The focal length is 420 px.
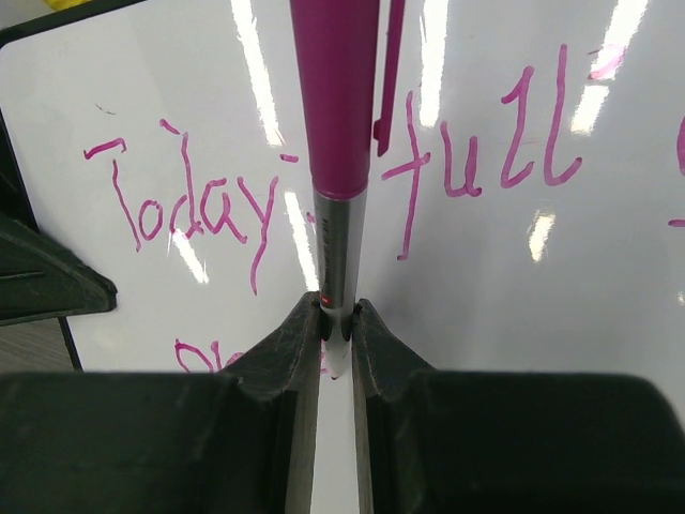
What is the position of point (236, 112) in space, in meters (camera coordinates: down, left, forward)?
(-0.058, 0.044, 0.170)

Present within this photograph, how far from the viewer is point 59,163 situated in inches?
8.13

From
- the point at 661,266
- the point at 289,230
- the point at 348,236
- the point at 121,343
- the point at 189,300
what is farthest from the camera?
the point at 121,343

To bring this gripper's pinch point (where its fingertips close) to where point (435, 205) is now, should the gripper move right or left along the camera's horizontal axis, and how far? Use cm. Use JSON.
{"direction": "right", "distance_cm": 3.6}

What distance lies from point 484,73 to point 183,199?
13.4 centimetres

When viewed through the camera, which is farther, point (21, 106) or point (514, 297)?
point (21, 106)

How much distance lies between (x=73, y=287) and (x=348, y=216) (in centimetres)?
19.3

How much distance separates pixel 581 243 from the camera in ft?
0.461

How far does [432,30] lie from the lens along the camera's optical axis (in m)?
0.139

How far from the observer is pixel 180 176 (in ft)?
0.611

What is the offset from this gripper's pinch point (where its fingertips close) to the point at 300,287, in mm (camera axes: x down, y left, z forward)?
(-5, 16, 31)

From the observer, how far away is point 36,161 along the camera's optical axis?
21.1 cm

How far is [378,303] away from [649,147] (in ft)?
0.345

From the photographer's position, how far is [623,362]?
0.145 m

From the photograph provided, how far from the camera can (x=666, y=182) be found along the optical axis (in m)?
0.129

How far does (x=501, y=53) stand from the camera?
0.135 meters

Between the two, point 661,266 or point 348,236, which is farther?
point 661,266

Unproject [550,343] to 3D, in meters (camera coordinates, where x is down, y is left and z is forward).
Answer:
(0.032, -0.075, 0.152)

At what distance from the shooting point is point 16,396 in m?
0.033

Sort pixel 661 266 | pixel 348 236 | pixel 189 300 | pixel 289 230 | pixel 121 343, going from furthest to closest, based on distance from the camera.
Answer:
pixel 121 343
pixel 189 300
pixel 289 230
pixel 661 266
pixel 348 236

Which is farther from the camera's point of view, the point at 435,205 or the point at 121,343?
the point at 121,343

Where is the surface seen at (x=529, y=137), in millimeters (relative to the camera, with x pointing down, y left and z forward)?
(-39, -61, 138)

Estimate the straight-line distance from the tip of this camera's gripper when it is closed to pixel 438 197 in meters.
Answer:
0.054

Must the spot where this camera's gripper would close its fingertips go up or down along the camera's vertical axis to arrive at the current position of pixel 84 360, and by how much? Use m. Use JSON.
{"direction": "down", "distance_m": 0.042}

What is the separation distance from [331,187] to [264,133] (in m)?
0.105

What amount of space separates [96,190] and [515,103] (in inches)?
7.49

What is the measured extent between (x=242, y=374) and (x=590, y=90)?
0.430 ft
